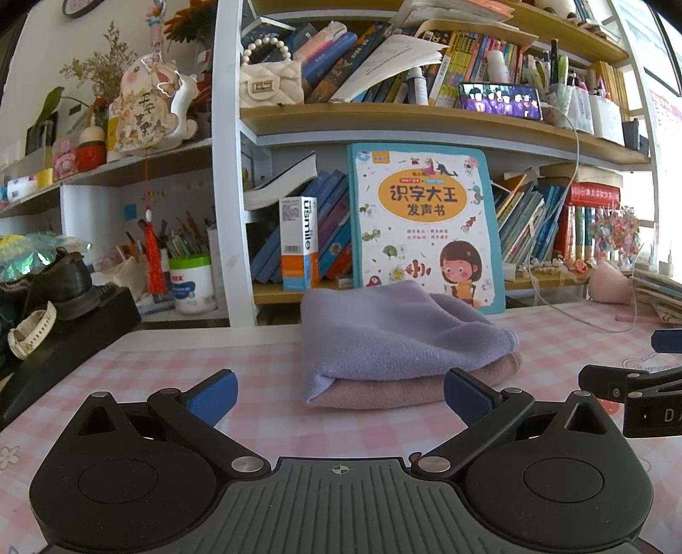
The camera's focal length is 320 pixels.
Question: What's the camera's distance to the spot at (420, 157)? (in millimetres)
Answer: Around 471 millimetres

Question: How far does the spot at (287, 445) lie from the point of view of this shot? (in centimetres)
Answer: Around 21.0 centimetres

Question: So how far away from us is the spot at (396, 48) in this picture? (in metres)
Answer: Around 0.378 metres

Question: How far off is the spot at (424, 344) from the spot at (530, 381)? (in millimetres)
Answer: Around 130 millimetres

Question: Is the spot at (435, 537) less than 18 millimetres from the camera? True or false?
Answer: False

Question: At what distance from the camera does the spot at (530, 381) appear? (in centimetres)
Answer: Around 26.1 centimetres

